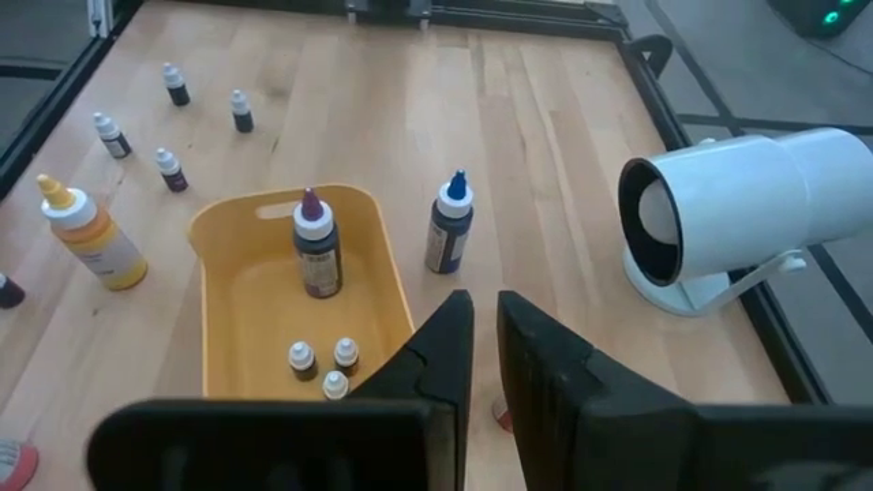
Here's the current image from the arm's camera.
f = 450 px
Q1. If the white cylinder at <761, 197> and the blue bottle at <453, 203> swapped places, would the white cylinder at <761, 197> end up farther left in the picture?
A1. Yes

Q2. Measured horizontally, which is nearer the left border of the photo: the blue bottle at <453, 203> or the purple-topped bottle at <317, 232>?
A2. The purple-topped bottle

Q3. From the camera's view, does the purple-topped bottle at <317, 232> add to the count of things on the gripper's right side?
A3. No

